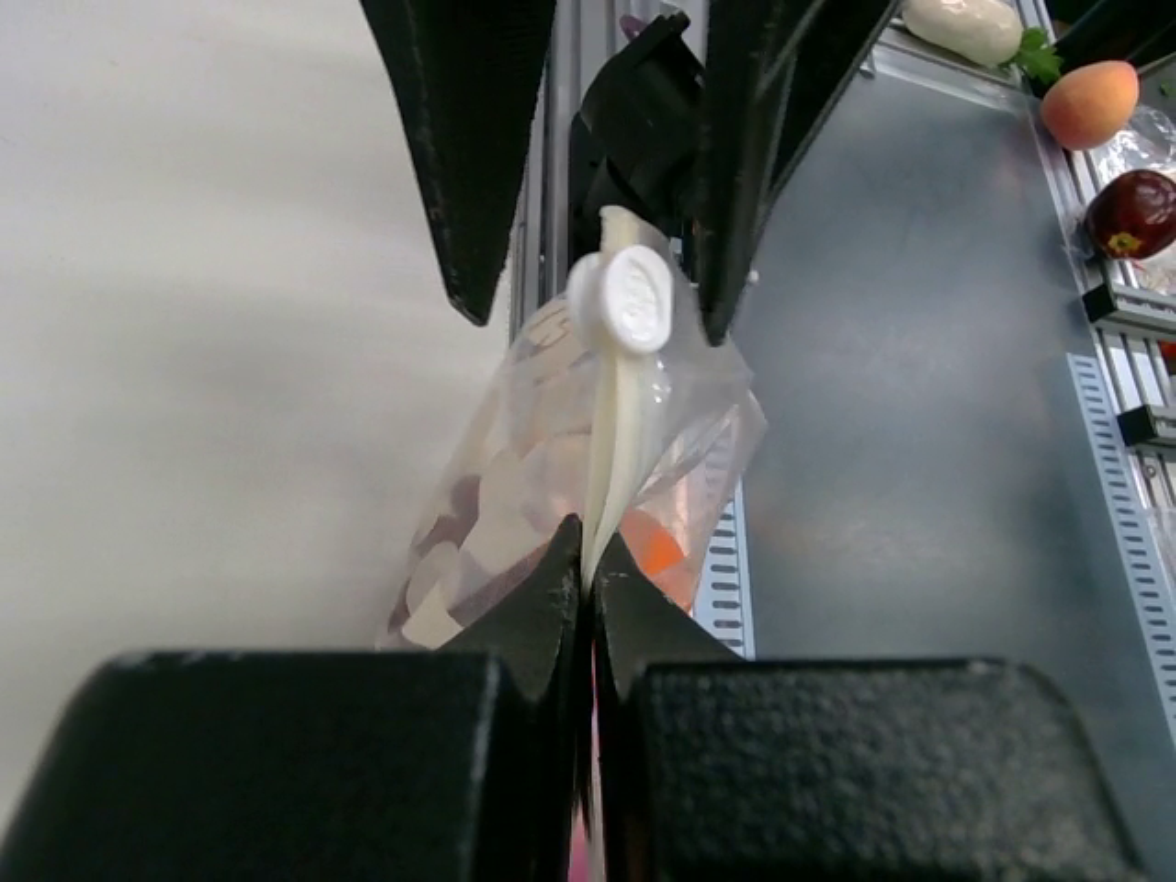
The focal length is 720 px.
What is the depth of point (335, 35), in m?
0.489
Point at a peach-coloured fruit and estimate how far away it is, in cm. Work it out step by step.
Pixel: (1088, 101)
Opposite edges: (1067, 72), (1117, 131)
Apparent size = sqrt((1117 - 1067)**2 + (131 - 72)**2) = 77 px
True size ~ 7.6 cm
Depth = focal length * true size / apparent size = 720 * 7.6 / 77 = 71.1 cm
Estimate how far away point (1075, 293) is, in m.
0.658
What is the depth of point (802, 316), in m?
0.537
